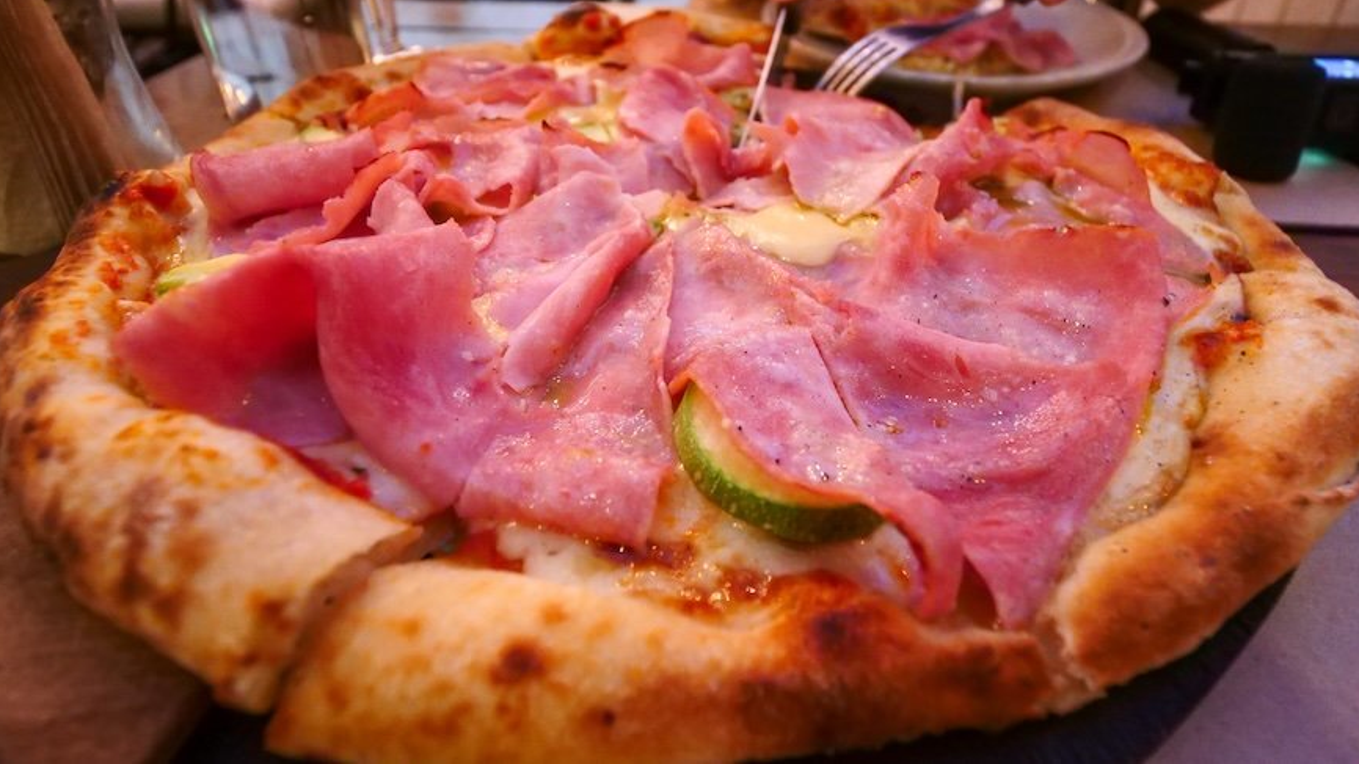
> How far away from the viewer does the white plate at column 1069, row 21 sit?
28.0 inches
